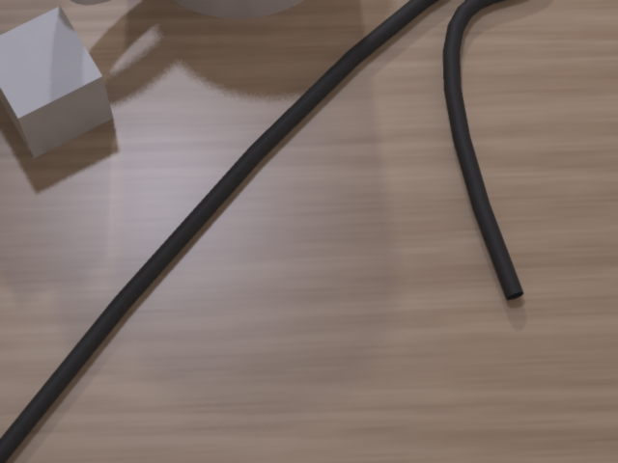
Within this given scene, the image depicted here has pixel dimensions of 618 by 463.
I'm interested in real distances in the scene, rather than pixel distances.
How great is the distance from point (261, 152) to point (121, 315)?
70 mm

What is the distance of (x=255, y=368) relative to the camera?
18.32 inches

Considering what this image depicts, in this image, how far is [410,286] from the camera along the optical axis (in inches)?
18.73

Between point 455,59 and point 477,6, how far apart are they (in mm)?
22

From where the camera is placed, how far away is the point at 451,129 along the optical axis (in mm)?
493

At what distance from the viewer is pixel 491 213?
0.48 metres

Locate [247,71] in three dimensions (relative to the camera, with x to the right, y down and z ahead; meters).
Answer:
(-0.021, -0.054, 0.505)

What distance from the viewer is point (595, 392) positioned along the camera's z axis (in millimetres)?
463

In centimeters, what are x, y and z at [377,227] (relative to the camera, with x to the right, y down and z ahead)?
(2.2, -0.1, 48.3)

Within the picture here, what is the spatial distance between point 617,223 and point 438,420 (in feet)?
0.29

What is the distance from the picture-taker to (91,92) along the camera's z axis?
475mm

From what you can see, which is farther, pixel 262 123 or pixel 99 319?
pixel 262 123

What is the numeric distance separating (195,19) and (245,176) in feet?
0.21

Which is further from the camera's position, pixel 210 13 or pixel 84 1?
pixel 210 13

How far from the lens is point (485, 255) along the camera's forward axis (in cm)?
48.0

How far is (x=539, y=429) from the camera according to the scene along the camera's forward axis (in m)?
0.46

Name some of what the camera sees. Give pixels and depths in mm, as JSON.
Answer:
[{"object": "block", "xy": [50, 83], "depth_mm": 469}]
